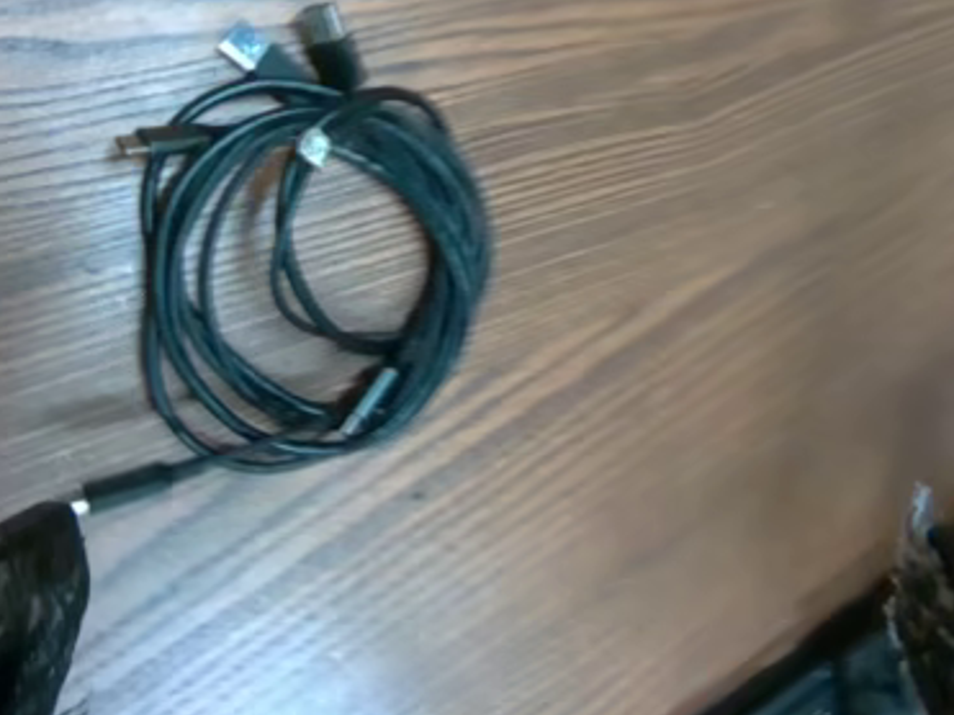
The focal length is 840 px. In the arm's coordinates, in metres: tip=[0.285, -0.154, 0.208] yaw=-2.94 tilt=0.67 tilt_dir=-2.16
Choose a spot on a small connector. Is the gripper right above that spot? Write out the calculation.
Small connector: pixel (327, 39)
Going straight down, the gripper lands at: (189, 357)
Error right in the picture ≈ 0.044 m
Error up in the picture ≈ 0.111 m
Picture right, in the arm's axes = (cos(yaw), sin(yaw)) = (cos(-2.94), sin(-2.94)) = (-0.980, -0.200)
Picture up, in the arm's axes = (-sin(yaw), cos(yaw)) = (0.200, -0.980)
Move = error right × picture right + error up × picture up = 0.044 × (-0.980, -0.200) + 0.111 × (0.200, -0.980) = (-0.021, -0.118) m
Goal = tip + move = (0.285, -0.154) + (-0.021, -0.118) = (0.264, -0.272) m
Distance to move = √((-0.021)² + (-0.118)²) = 0.120 m
Lined up (within 0.02 m)? 0.120 ≥ 0.02, so no
